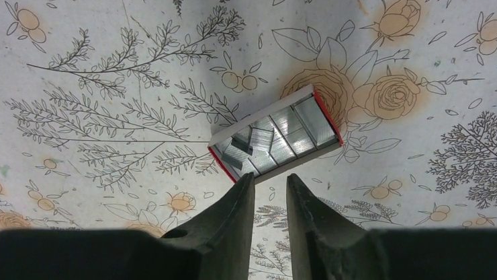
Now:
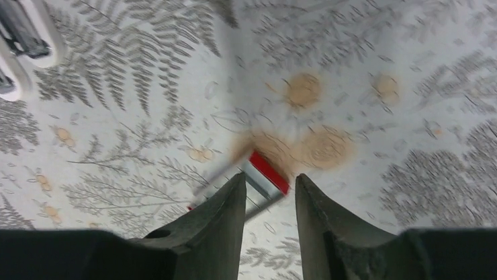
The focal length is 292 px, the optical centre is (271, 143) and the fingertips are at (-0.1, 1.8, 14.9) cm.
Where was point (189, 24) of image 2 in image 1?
out of view
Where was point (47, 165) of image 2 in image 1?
out of view
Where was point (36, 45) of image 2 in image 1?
out of view
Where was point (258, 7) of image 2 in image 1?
out of view
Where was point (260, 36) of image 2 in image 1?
out of view
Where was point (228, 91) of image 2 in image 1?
[306, 0]
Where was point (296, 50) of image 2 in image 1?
out of view
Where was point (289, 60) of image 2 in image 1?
out of view
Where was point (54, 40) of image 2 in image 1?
out of view
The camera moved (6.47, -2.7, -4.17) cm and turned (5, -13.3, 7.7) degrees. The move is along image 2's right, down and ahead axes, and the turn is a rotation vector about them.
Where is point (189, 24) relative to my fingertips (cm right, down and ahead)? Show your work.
In image 1: out of view, so can't triangulate
Depth by eye ≈ 16.1 cm
Right of the camera = (x - centre x) · depth / focal length = (189 - 271) · 16.1 / 292 = -4.5 cm
Down from the camera = (y - centre y) · depth / focal length = (24 - 143) · 16.1 / 292 = -6.6 cm
Offset = (right, down, depth) - fingertips = (-4.5, -6.6, 16.1) - (-0.1, 1.8, 14.9) = (-4.4, -8.4, 1.2) cm
If I closed now, would that point be between the fingertips? no
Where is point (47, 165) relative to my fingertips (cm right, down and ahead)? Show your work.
In image 1: out of view, so can't triangulate
Depth by eye ≈ 23.5 cm
Right of the camera ≈ -18.3 cm
Down from the camera ≈ 1.8 cm
Offset = (right, down, depth) - fingertips = (-18.3, 1.8, 23.5) - (-0.1, 1.8, 14.9) = (-18.2, 0.0, 8.6) cm
If I closed now, would that point be between the fingertips? no
